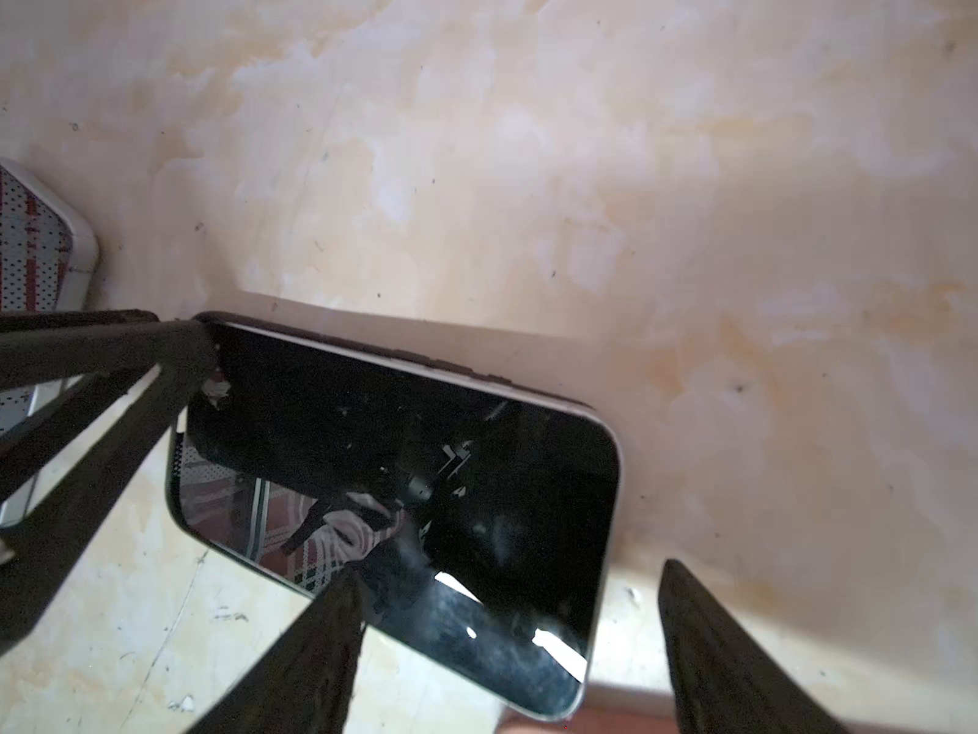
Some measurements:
The phone seen at (382, 462): how far in front of the fingers, along the direction the hand points, in centimeters? Tell me briefly.

Around 3.4 centimetres to go.

teleop check: sideways distance from claw to the phone seen at (382, 462), in centimeters? Tell me briefly.

From here, 3.5 centimetres left.

